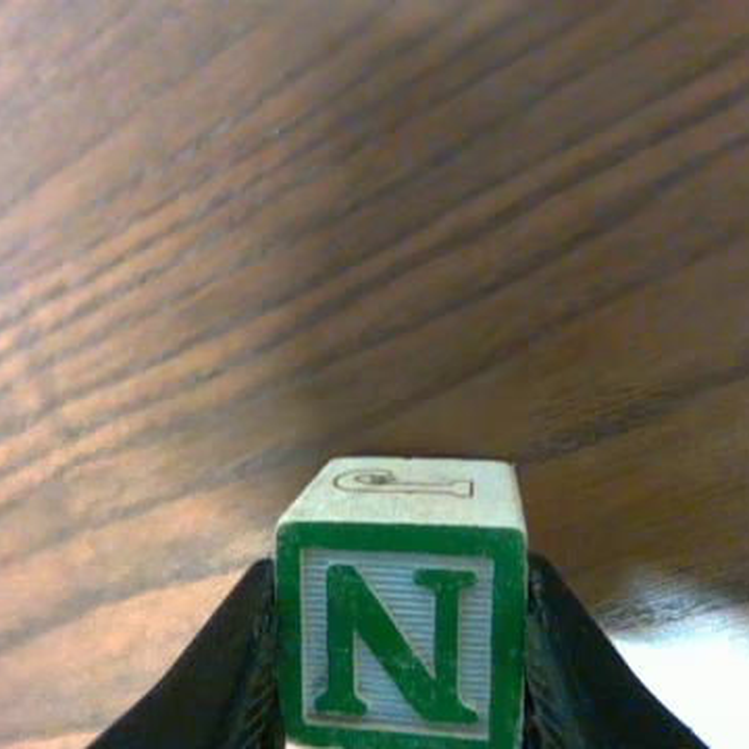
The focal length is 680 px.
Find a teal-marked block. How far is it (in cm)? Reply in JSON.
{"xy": [402, 529], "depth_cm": 7.7}
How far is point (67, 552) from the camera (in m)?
0.132
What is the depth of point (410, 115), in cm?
10.6
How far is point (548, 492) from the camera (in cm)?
10.6
